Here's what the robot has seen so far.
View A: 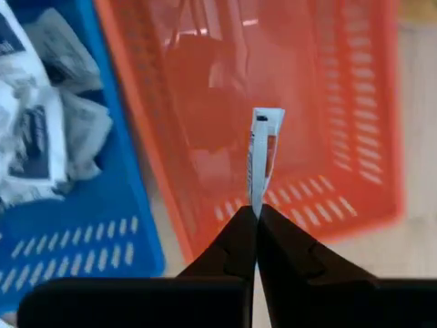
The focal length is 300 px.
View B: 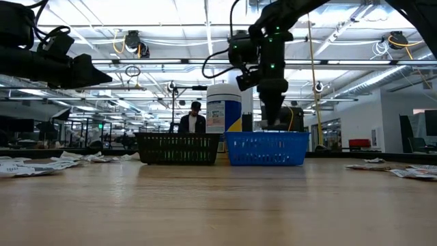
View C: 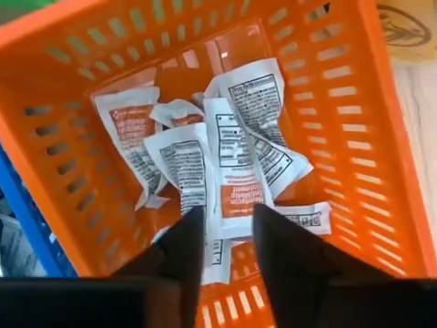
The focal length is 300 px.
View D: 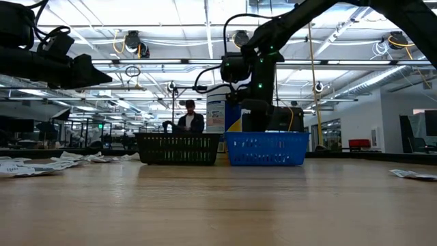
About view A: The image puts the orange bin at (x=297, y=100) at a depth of 17.8 cm.
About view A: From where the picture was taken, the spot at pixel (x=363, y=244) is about 21.8 cm away.
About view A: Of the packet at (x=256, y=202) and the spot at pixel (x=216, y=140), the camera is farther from the spot at pixel (x=216, y=140).
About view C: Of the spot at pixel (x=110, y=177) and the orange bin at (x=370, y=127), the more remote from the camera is the spot at pixel (x=110, y=177).
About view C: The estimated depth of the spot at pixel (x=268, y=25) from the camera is 13.0 cm.
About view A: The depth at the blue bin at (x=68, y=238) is 17.5 cm.
